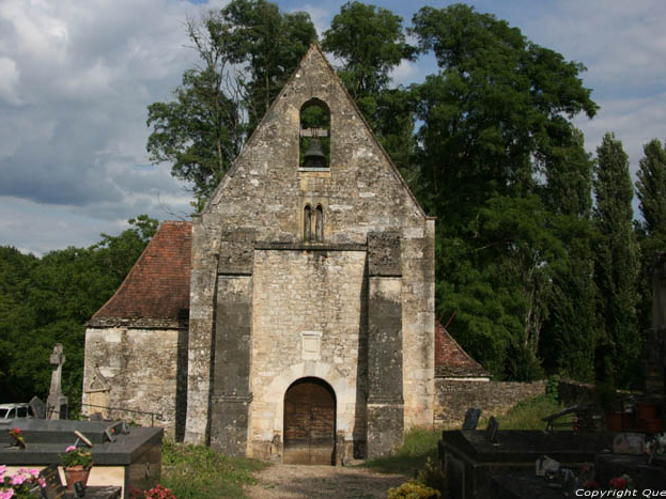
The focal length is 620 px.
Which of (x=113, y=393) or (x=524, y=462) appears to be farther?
(x=113, y=393)

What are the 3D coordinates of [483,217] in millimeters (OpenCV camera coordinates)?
(5435, -1157, 22293)

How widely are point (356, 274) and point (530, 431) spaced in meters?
6.48

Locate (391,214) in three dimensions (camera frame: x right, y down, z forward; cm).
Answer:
(146, -88, 1536)

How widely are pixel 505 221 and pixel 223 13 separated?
16.8 m

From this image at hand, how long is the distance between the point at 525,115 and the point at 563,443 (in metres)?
15.3

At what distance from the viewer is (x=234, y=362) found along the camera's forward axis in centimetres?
1388

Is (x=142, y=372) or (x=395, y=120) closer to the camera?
(x=142, y=372)

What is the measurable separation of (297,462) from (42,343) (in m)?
15.6

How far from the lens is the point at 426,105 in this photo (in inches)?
949

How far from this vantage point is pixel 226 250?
14.6 m

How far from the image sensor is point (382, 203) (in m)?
15.4

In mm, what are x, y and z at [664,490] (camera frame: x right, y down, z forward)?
(2969, 2164, 5551)

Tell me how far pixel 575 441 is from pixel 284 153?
967 centimetres

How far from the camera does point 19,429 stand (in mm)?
8544

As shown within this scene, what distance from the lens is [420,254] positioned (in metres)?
15.3

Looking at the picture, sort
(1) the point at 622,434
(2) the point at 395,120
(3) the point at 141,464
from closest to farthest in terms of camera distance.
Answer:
(1) the point at 622,434, (3) the point at 141,464, (2) the point at 395,120

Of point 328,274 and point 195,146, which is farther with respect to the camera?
point 195,146

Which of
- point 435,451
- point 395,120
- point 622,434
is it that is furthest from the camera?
point 395,120

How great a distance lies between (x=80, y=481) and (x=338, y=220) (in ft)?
30.2

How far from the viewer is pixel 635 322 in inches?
1029

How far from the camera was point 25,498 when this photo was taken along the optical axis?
6.35 m

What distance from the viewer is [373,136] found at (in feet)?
51.4
